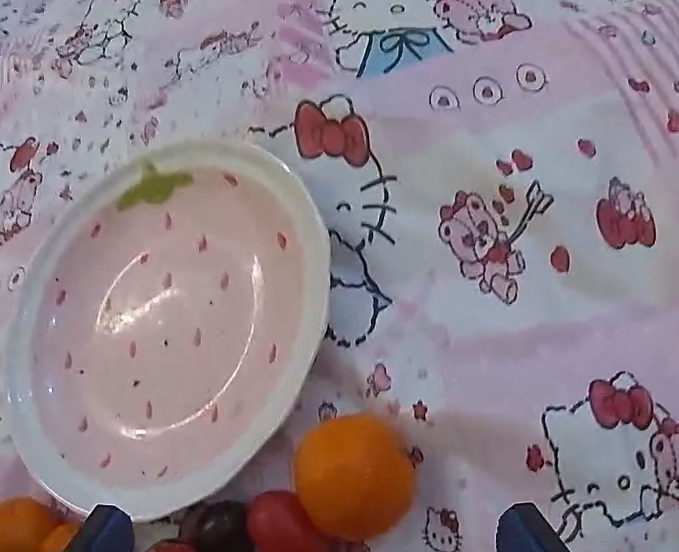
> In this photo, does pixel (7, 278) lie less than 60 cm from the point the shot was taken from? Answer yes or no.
Yes
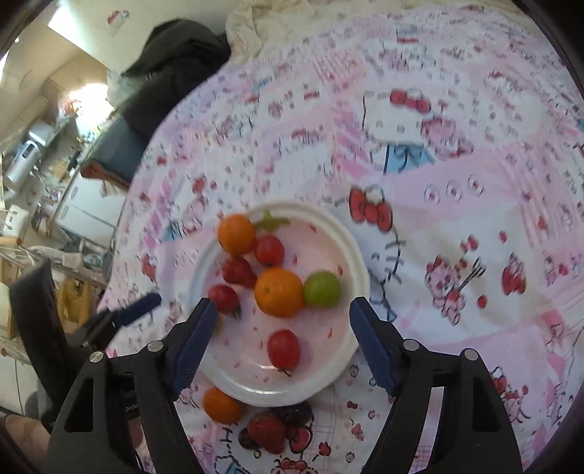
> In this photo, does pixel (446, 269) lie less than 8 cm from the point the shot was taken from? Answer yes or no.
No
